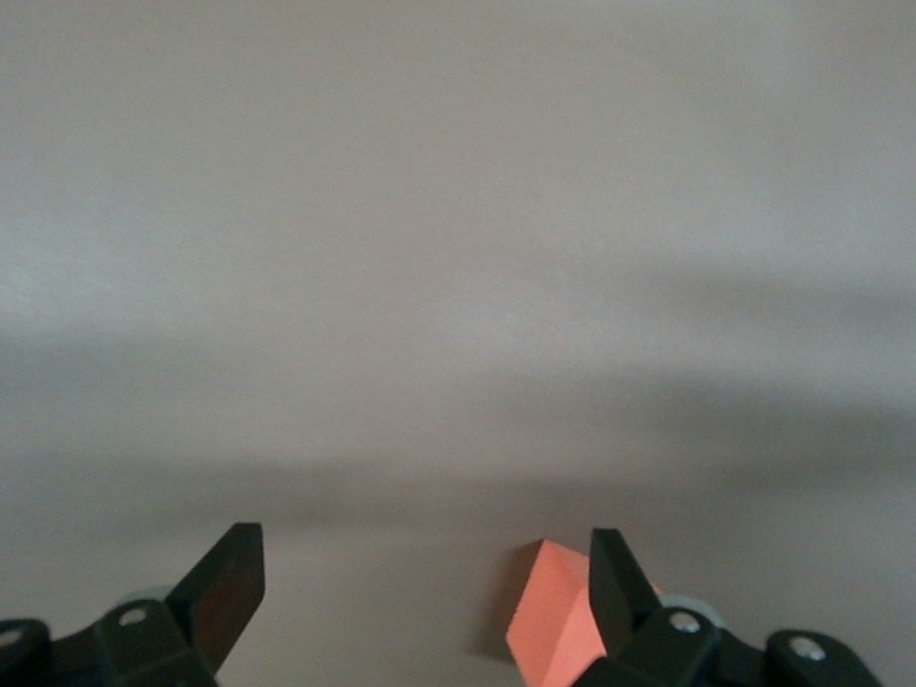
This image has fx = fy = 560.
| finger alignment to the orange block @ (554, 643) | 2 inches to the right; 3 inches down |
| the orange block @ (554, 643) axial distance ahead of gripper | 3 inches |
